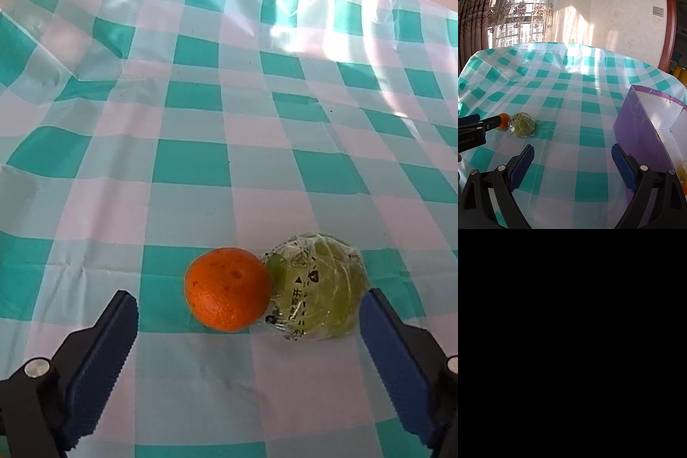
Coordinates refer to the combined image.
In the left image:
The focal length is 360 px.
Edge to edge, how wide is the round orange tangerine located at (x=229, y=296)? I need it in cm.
4.1 cm.
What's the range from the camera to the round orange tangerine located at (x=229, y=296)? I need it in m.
0.155 m.
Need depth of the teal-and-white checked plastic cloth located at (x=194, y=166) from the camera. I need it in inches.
10.5 in.
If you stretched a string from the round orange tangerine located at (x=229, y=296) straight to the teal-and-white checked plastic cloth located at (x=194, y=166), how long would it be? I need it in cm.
13.5 cm.
